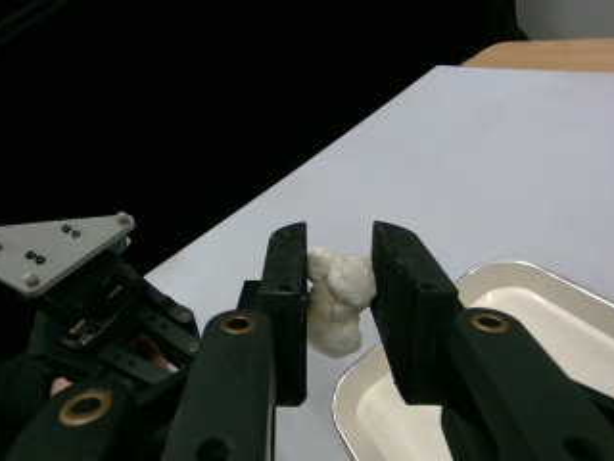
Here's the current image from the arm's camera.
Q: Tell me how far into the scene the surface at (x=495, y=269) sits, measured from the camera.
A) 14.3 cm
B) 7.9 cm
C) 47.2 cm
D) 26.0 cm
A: D
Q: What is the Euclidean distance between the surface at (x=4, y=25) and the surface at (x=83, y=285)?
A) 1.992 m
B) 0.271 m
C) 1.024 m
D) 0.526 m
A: C
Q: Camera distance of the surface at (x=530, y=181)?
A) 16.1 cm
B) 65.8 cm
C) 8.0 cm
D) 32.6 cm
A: D
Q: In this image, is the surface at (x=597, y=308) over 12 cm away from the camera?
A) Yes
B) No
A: A
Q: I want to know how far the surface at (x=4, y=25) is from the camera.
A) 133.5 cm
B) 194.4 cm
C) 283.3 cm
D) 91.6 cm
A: D
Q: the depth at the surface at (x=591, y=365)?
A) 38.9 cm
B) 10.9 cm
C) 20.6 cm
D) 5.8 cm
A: C
